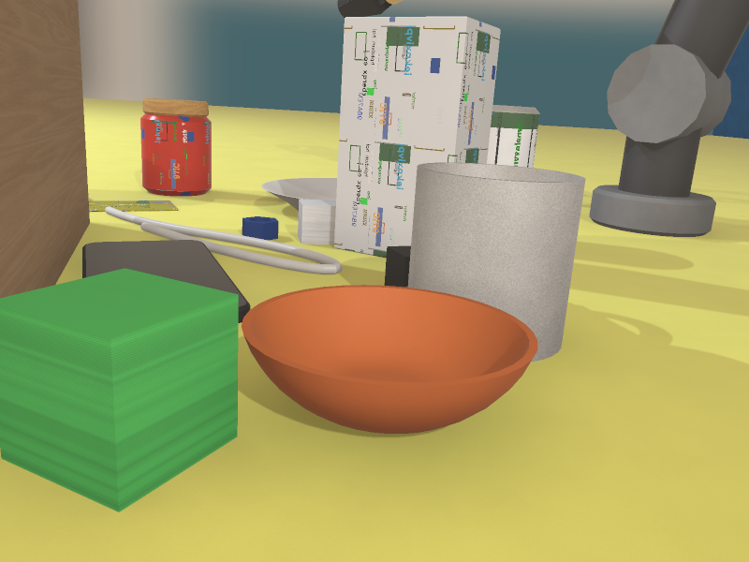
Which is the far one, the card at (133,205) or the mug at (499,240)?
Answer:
card
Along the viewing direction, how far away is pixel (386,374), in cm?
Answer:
26.1
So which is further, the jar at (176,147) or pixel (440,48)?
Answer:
jar at (176,147)
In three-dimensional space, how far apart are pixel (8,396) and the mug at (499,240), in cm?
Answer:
18.6
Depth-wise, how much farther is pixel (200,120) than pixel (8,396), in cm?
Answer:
48.8
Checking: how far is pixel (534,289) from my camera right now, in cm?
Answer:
28.4
